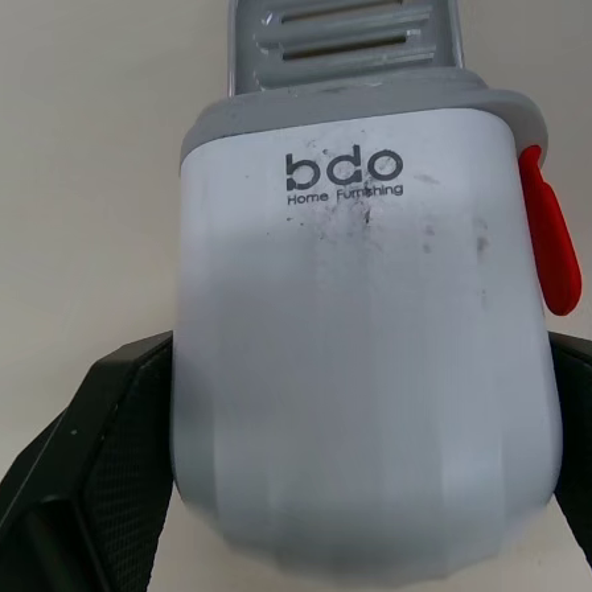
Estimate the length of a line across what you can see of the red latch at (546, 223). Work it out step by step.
Actual size ≈ 3.2 cm
Opposite edges: (526, 148), (570, 312)
Apparent size = √((570 − 526)² + (312 − 148)²) = 170 px
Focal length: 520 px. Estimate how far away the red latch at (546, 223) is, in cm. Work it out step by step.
Depth = focal length × actual size ÷ apparent size = 520 × 3.2 ÷ 170 = 9.8 cm
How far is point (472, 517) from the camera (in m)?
0.07
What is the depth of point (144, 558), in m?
0.07
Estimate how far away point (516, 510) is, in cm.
7.1
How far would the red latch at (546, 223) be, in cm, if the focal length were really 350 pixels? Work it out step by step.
Depth = focal length × actual size ÷ apparent size = 350 × 3.2 ÷ 170 = 6.6 cm
